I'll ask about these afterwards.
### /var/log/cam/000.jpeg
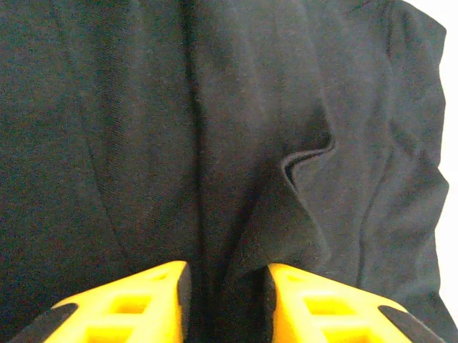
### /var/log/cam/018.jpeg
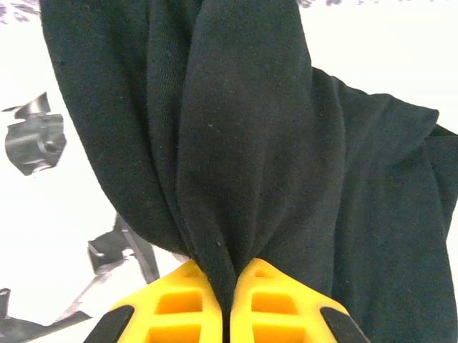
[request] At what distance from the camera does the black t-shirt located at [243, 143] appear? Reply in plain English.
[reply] About 82 mm from the camera.
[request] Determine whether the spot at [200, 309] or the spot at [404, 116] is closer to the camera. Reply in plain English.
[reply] The spot at [200, 309] is the nearer one.
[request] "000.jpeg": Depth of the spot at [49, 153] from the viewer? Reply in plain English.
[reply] The camera is 87 mm from the spot at [49, 153].
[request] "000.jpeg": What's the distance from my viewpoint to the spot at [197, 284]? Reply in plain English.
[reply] It's roughly 101 mm from the lens.
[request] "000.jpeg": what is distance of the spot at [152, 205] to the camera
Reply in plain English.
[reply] Close to 98 mm.
